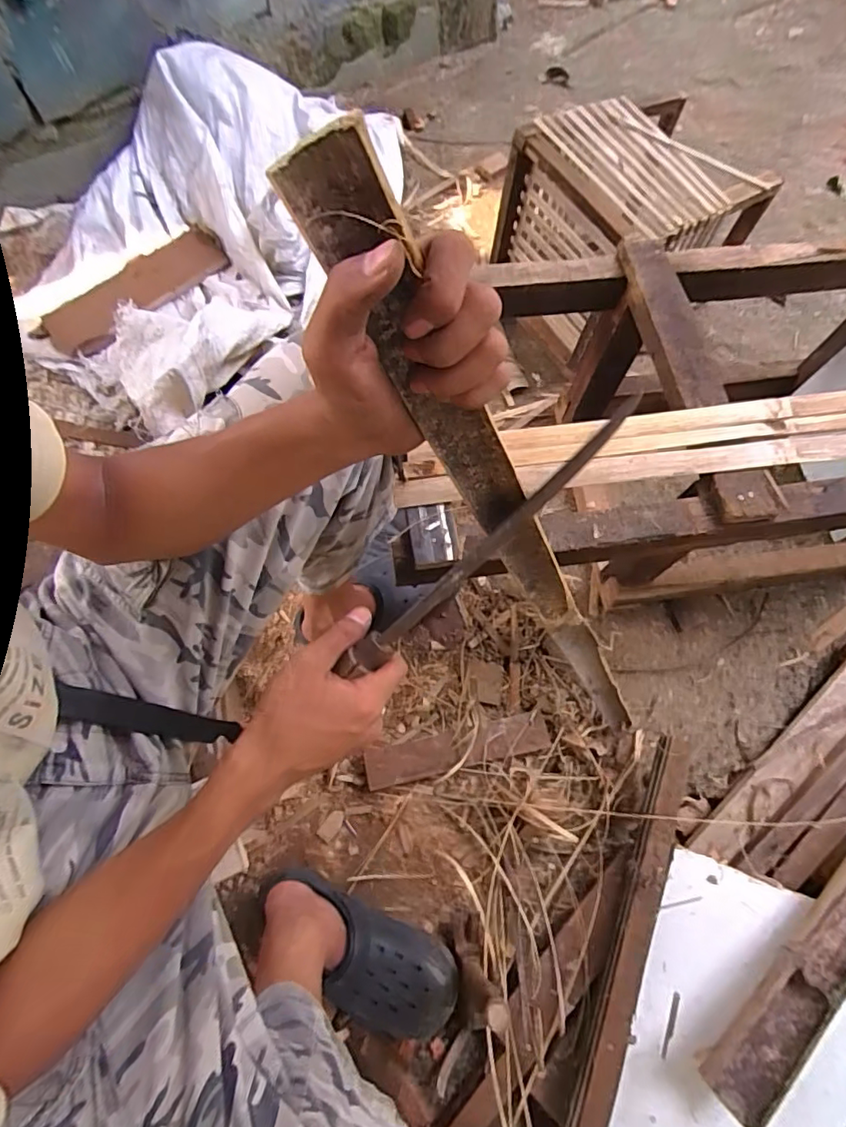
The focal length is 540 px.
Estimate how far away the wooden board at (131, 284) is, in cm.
111.2
